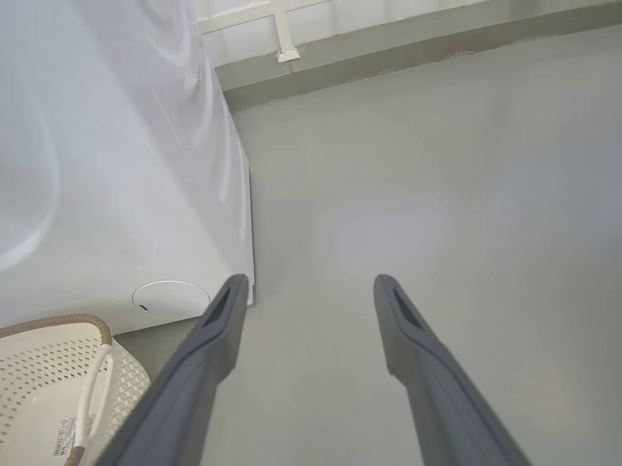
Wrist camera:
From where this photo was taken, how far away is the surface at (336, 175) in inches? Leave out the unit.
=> 27.4
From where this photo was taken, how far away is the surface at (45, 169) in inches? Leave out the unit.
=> 11.3
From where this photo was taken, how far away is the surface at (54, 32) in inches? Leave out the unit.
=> 8.0
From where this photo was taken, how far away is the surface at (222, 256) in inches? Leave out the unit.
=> 15.7
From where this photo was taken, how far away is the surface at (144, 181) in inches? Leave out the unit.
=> 11.8
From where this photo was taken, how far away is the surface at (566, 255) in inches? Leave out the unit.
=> 18.6
